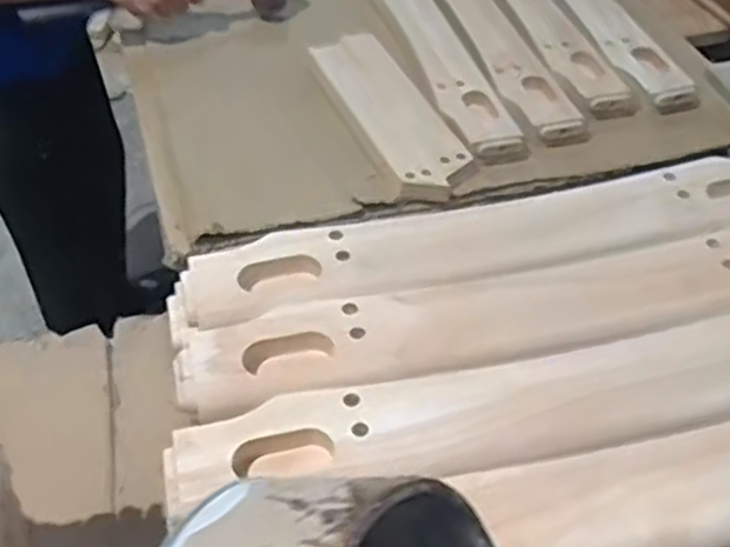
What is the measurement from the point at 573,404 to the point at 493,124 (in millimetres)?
457

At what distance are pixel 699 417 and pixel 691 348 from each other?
46mm

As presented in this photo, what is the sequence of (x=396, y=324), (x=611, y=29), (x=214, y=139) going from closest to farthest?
(x=396, y=324) → (x=214, y=139) → (x=611, y=29)

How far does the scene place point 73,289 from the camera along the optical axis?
1.385 m

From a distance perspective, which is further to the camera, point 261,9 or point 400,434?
point 261,9

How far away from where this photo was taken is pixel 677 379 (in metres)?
0.533

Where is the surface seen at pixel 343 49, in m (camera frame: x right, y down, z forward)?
(-0.026, -0.270, 1.025)

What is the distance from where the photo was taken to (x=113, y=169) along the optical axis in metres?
1.566

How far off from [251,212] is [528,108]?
13.14 inches

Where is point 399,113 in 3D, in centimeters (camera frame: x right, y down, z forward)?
(3.8, -17.6, 93.6)

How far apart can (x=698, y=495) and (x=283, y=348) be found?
262 millimetres

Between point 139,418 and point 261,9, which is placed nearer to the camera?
point 139,418

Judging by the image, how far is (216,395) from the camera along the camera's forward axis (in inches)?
20.64

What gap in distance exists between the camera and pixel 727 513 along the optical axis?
0.462 meters

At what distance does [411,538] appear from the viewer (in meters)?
0.214

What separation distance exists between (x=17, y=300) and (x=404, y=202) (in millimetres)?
1436

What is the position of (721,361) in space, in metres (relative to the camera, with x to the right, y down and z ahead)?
(0.227, 0.056, 0.542)

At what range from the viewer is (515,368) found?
53.9cm

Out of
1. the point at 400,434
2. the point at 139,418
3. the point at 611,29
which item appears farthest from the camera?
the point at 611,29

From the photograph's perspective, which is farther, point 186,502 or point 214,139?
point 214,139

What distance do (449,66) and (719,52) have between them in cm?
46.3

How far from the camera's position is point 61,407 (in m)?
0.822

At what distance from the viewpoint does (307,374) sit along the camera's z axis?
54.5 centimetres
